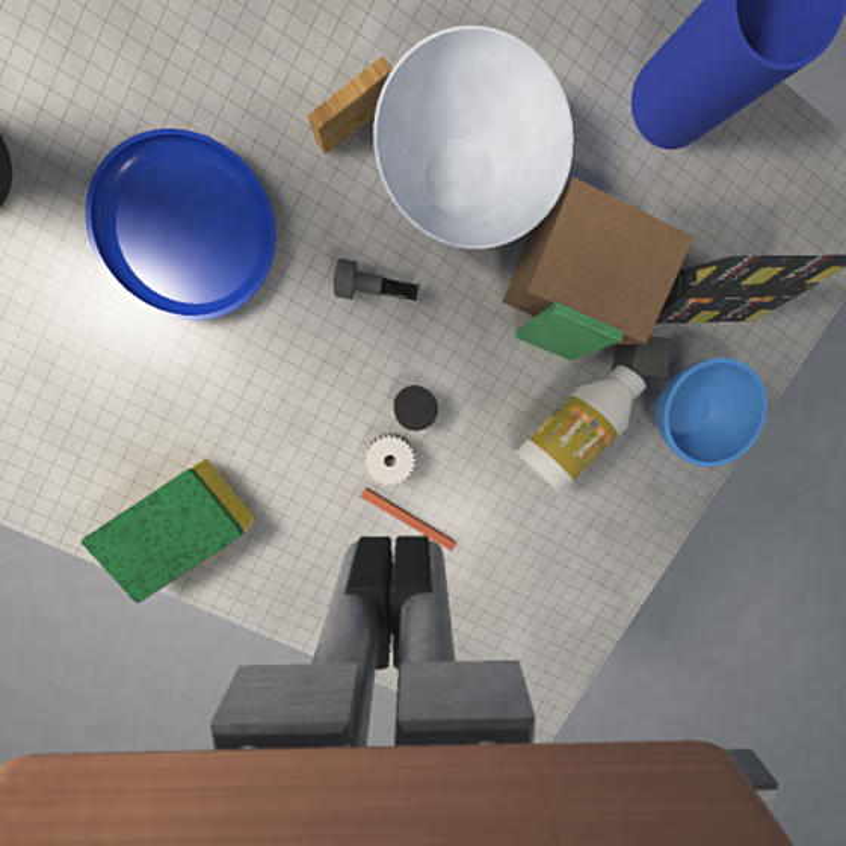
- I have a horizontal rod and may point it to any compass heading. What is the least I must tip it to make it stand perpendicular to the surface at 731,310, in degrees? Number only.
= 25
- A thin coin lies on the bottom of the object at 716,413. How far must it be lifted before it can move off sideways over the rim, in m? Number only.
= 0.037
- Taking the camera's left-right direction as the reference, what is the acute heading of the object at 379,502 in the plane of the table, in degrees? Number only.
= 34
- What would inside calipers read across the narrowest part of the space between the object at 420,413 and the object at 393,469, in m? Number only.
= 0.010
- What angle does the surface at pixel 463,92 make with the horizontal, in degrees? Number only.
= 53
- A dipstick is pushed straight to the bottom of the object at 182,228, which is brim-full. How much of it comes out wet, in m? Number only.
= 0.012
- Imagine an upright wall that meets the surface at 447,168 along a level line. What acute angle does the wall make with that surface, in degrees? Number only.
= 90
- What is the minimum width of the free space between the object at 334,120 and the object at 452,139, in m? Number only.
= 0.017
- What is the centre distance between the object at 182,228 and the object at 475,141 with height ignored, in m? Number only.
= 0.223
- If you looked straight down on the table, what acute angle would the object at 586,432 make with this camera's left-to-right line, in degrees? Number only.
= 46
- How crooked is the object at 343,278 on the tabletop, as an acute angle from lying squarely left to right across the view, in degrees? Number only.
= 9
